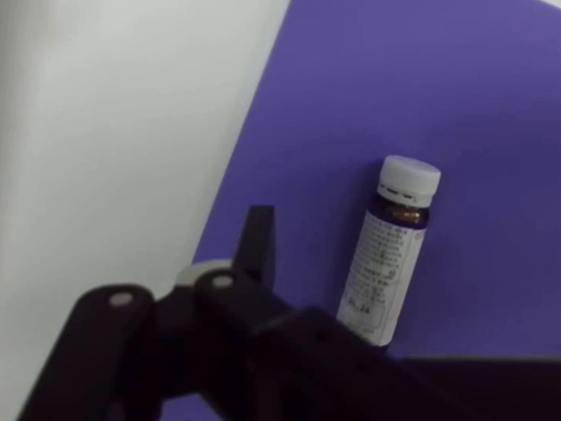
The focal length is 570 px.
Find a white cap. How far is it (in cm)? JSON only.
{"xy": [409, 177], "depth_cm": 21.1}
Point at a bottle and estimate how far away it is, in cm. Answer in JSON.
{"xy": [392, 238], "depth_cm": 21.3}
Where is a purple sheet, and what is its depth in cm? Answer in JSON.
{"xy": [433, 68], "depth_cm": 22.0}
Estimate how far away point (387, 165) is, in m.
0.217
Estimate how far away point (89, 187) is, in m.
0.237
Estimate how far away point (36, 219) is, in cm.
24.1
